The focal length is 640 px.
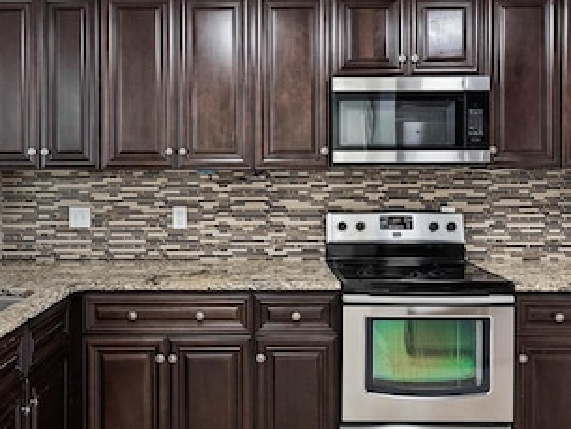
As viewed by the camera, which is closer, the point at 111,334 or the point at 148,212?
the point at 111,334

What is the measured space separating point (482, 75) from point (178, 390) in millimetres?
2051

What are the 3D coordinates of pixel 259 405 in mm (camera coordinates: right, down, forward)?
(-122, 845, 2930)

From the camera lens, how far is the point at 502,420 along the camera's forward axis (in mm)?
2907

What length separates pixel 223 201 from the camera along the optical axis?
11.4 ft

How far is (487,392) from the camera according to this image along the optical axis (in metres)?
2.89

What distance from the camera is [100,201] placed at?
3454 millimetres

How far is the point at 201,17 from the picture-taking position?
3087 mm

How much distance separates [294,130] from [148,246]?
1.04m

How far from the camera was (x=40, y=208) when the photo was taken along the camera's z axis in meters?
3.46

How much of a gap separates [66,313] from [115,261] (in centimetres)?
72

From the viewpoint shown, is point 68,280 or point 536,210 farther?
point 536,210

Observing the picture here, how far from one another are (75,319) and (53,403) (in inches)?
15.2

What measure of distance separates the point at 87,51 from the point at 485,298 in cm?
220

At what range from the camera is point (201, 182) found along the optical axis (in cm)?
346

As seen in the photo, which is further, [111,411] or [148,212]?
[148,212]

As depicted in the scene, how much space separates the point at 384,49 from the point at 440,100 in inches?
14.4

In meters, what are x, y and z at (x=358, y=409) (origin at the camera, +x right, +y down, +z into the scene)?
(0.31, 0.84, 2.88)

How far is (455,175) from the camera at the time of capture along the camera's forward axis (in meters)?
3.47

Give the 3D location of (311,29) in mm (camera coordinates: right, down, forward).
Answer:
(126, -911, 3098)

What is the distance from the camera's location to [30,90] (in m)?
3.11
